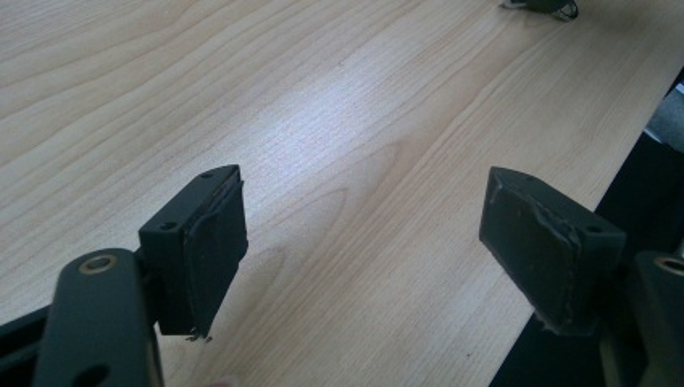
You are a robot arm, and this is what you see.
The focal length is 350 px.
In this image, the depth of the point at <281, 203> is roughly 154 mm.
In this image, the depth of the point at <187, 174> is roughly 149 mm.
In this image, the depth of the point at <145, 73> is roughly 162 mm.
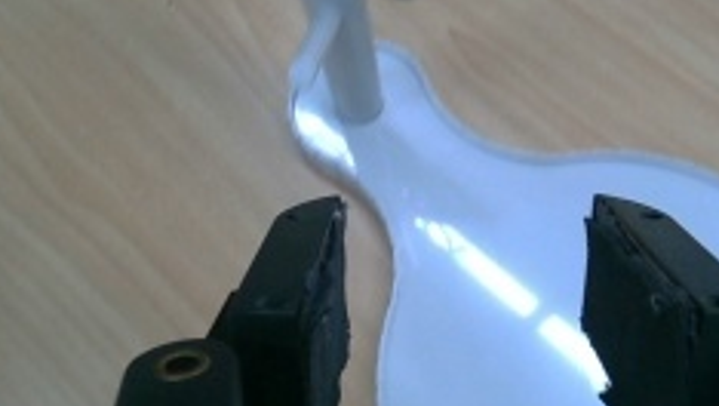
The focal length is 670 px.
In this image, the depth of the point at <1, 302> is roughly 277 mm.
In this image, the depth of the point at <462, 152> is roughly 261 mm.
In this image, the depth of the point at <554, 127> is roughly 272 mm.
